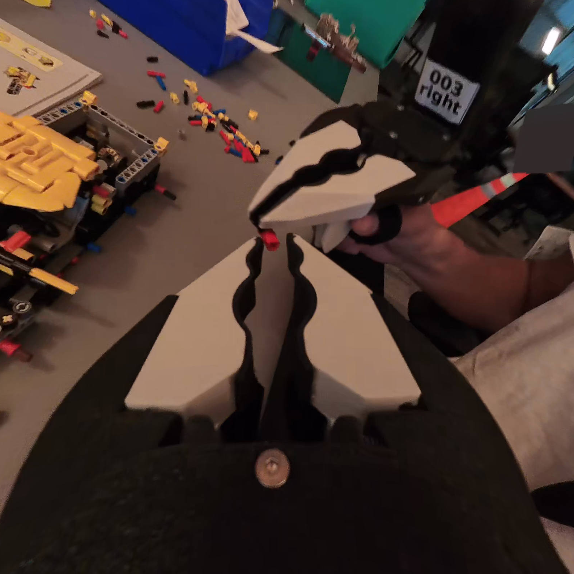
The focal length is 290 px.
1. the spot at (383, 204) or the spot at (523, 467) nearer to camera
spot at (383, 204)
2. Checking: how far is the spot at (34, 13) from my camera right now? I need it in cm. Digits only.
29.7
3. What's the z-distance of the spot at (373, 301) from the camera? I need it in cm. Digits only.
9.4
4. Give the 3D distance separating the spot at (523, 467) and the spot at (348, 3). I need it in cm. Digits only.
140.7
